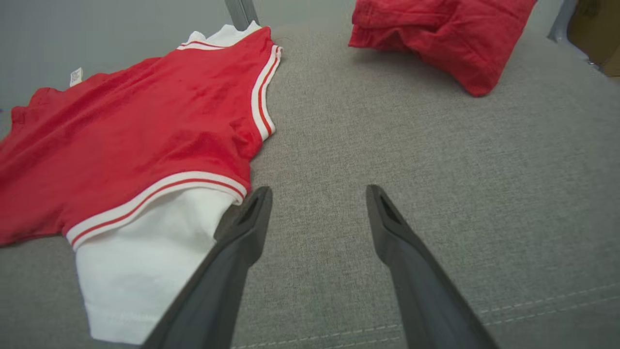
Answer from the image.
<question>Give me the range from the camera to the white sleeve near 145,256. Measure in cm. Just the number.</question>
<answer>15.3</answer>
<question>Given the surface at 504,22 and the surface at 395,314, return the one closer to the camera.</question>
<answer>surface at 395,314</answer>
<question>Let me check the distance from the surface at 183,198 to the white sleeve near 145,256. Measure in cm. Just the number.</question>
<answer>4.7</answer>
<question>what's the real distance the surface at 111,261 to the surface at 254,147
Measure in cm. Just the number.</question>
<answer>12.4</answer>
